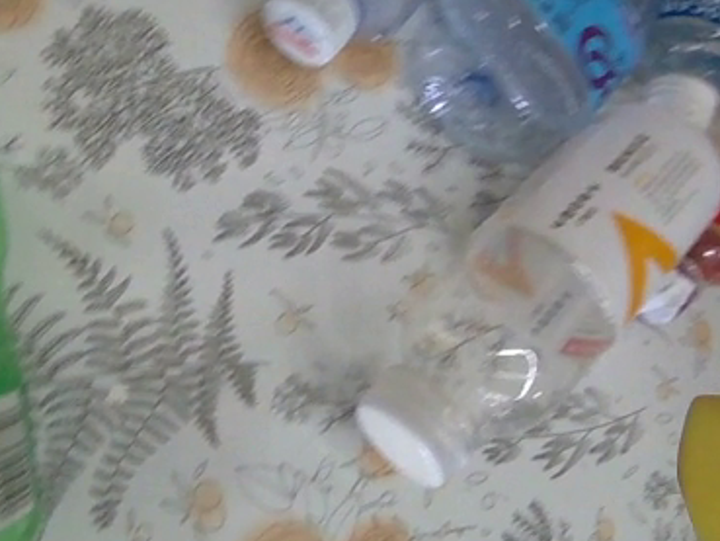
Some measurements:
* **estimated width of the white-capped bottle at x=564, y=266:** 6.1 centimetres
